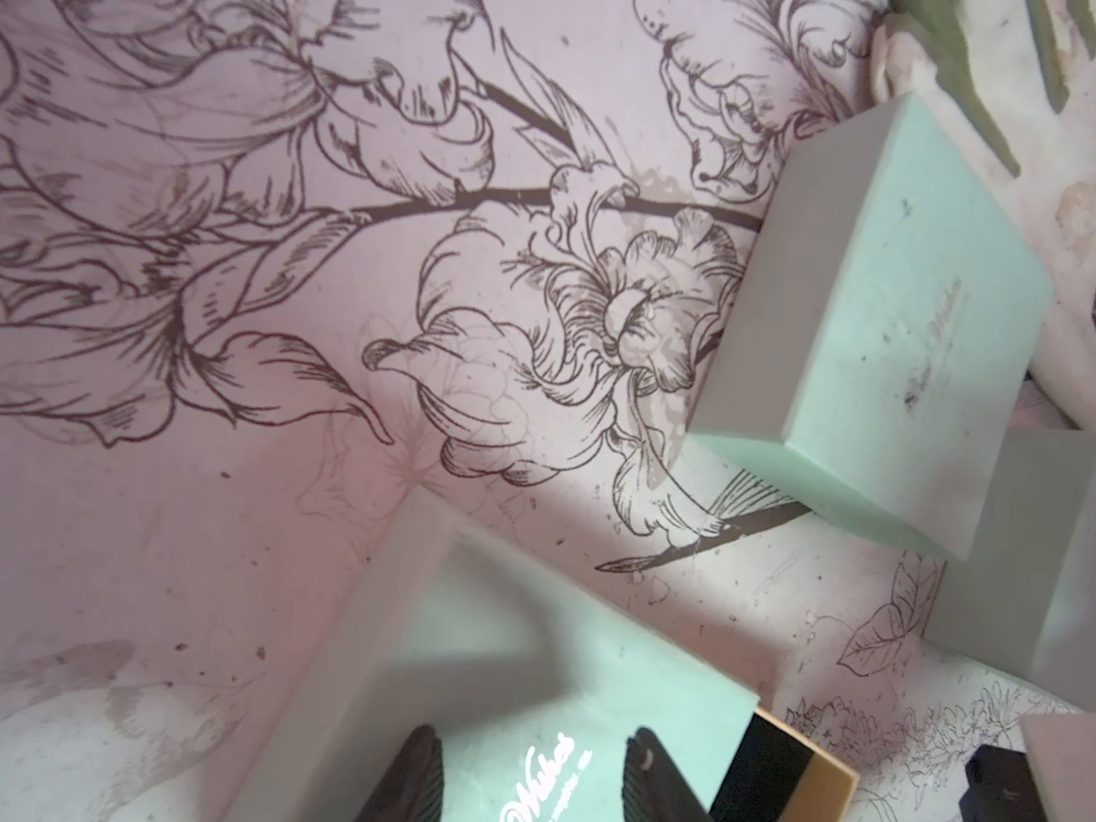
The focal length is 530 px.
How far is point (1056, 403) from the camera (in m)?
0.236
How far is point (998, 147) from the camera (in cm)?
19.0
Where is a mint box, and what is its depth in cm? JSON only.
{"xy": [859, 395], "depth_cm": 13.5}
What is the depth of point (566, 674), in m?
0.105
